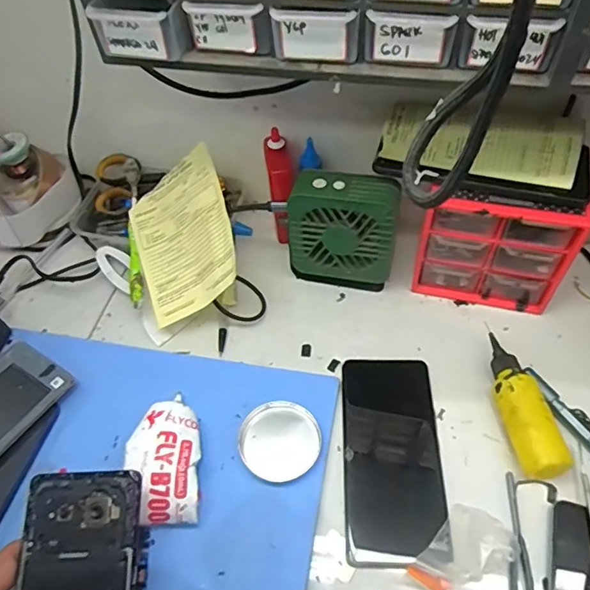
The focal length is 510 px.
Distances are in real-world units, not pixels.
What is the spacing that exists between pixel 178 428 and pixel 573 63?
35.1 cm

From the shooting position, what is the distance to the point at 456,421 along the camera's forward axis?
0.426 m

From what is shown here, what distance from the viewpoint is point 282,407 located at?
0.422 meters

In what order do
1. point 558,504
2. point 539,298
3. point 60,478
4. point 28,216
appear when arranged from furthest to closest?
point 28,216 > point 539,298 > point 558,504 > point 60,478

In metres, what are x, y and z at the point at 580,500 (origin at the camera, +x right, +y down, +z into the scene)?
(0.209, 0.150, 0.373)

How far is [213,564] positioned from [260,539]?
0.036 meters

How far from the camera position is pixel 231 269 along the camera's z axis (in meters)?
0.448

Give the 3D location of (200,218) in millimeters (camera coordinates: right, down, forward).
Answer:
(-89, -72, 484)

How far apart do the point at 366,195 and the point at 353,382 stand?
0.527 feet

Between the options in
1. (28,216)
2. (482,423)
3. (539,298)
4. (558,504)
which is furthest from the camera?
(28,216)

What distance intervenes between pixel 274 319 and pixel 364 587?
236 millimetres

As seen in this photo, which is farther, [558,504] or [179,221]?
[179,221]

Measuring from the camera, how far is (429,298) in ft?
1.633

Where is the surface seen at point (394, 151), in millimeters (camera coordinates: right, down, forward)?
(85, -122, 437)

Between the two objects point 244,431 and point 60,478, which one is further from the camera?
point 244,431

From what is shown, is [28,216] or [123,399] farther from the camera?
[28,216]

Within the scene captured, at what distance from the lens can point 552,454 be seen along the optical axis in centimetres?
37.2

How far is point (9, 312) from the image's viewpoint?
20.27 inches

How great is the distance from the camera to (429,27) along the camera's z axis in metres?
0.292

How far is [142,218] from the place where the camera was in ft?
1.694

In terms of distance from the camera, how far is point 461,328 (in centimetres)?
47.7

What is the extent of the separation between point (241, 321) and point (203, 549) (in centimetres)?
19.9

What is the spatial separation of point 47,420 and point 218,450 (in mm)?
146
